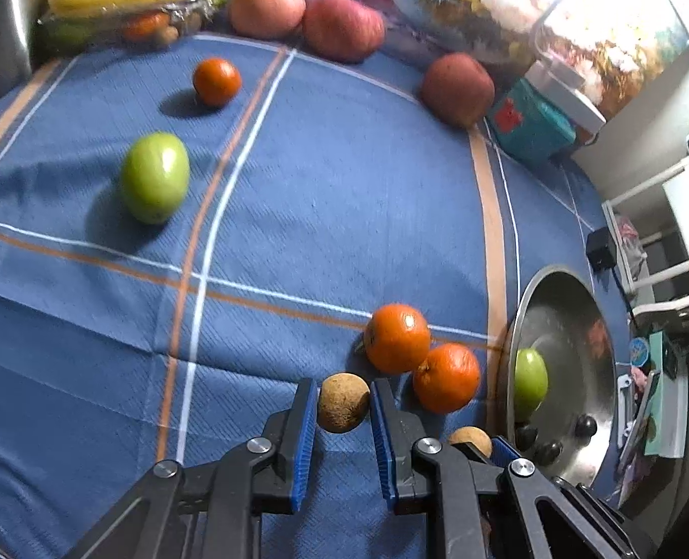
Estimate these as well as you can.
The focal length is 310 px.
Does the point at (371,191) or the point at (175,312) sit farther from the camera?
point at (371,191)
How far does the camera sit from the point at (433,98) in inches? Just the number.
10.2
Pick the farther one: the point at (261,257) or the point at (260,101).
point at (260,101)
